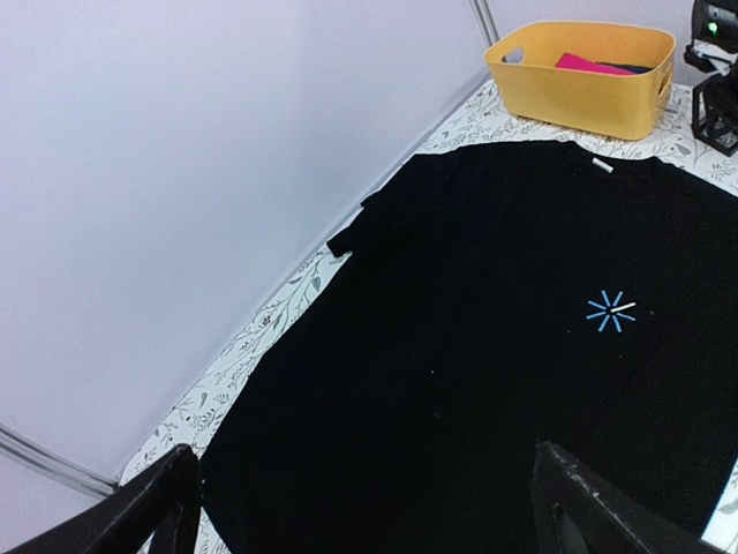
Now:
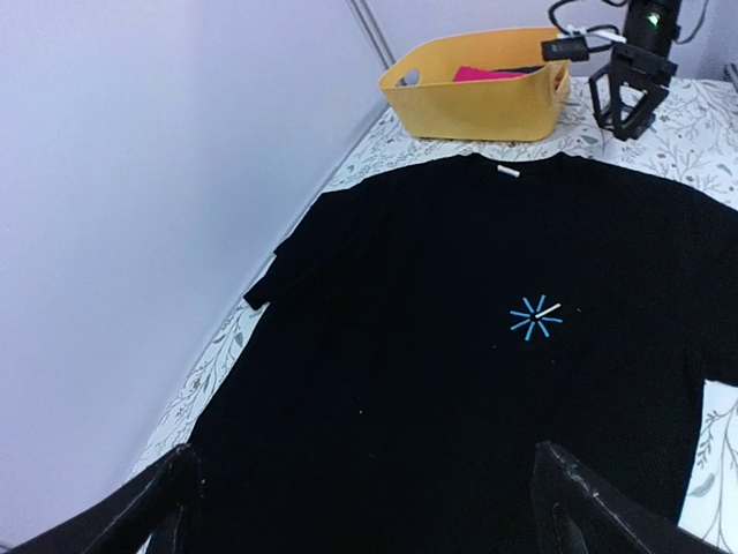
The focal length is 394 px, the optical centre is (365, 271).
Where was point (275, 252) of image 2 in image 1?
[362, 204]
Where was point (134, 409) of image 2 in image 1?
[199, 337]
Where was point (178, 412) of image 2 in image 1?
[243, 345]
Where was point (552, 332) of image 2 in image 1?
[625, 329]
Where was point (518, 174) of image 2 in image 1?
[611, 170]
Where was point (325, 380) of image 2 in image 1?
[401, 336]
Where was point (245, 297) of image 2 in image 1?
[327, 243]
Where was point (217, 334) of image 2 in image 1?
[293, 275]
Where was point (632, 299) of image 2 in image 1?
[701, 313]
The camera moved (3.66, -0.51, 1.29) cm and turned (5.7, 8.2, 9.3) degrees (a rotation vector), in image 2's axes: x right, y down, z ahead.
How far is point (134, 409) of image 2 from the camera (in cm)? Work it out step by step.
Match in image 1: (199, 337)
Lens distortion: too large to triangulate
Estimated depth ≈ 48.3 cm
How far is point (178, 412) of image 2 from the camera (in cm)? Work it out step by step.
Match in image 1: (243, 345)
Lens distortion: too large to triangulate
Estimated depth ≈ 49.5 cm
